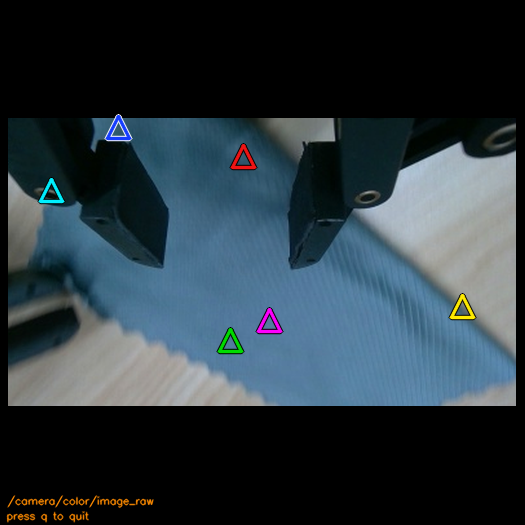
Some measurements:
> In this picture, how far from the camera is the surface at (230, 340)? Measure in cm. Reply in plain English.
Looking through the camera, the surface at (230, 340) is about 15.6 cm away.
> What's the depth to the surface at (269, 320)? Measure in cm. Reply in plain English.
The distance between the camera and the surface at (269, 320) comes out to 15.0 cm.
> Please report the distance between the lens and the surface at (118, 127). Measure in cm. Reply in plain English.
The image puts the surface at (118, 127) at a depth of 9.4 cm.
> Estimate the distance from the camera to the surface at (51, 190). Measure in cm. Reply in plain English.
Seen from the camera, the surface at (51, 190) lies at a depth of 6.0 cm.
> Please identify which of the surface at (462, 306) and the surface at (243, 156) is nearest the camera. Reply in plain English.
Of the surface at (243, 156) and the surface at (462, 306), the one nearer the lens is the surface at (243, 156).
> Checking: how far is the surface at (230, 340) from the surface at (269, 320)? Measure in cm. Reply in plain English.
The direct distance between the surface at (230, 340) and the surface at (269, 320) works out to 2.6 cm.
